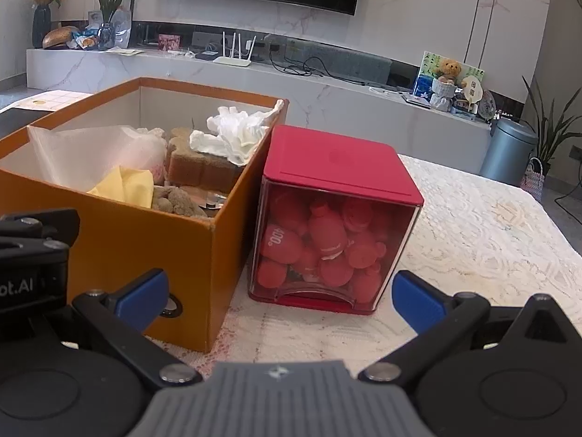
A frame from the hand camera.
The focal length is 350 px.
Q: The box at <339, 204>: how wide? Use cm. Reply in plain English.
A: The box at <339, 204> measures 11.1 centimetres across.
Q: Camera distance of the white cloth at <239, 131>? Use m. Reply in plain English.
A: Relative to the camera, the white cloth at <239, 131> sits at a depth of 0.338 metres.
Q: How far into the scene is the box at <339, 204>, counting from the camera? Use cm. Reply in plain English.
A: In this image, the depth of the box at <339, 204> is roughly 23.9 centimetres.
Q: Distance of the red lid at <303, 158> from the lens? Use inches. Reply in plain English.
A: The red lid at <303, 158> is at a depth of 10.3 inches.
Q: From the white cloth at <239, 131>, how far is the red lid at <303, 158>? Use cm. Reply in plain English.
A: In the real scene, the white cloth at <239, 131> and the red lid at <303, 158> are separated by 10.1 centimetres, point to point.
